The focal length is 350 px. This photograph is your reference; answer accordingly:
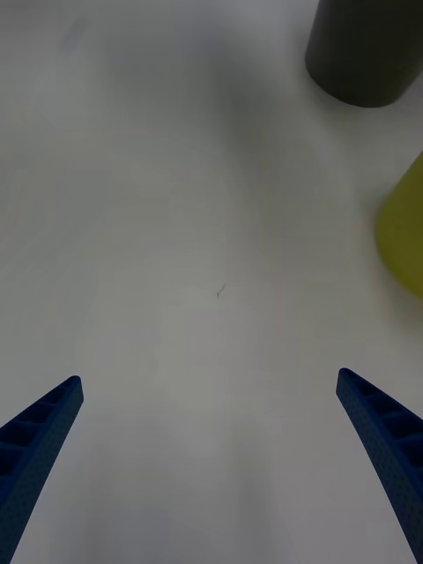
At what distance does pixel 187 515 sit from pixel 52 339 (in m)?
0.189

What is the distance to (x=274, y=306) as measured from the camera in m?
0.356

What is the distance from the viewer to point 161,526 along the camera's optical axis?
0.272 m

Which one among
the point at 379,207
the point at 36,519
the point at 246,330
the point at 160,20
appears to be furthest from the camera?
the point at 160,20

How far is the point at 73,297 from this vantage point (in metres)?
0.333

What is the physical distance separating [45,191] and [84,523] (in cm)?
31.8

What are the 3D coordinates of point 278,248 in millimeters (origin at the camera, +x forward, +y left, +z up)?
(385, -79, 41)

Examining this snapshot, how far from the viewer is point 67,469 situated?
0.912 ft

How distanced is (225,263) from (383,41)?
0.323 metres

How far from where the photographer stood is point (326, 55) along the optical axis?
455 millimetres

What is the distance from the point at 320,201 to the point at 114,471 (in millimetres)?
359

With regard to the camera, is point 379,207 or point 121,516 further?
point 379,207

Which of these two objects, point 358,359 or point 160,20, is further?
point 160,20

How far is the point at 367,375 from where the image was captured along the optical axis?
0.342 meters

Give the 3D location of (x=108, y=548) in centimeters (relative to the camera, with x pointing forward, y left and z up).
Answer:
(26.3, 7.6, -20.3)

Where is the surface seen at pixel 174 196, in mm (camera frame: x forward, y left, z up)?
(392, 38, 99)

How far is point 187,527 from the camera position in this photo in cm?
27.4

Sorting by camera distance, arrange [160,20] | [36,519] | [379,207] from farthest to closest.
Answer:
[160,20] → [379,207] → [36,519]

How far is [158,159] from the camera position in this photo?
1.342 feet

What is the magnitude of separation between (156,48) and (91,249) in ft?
1.061

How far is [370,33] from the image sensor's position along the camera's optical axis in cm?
39.7

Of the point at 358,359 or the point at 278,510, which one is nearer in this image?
the point at 278,510

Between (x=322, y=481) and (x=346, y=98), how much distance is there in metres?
0.480
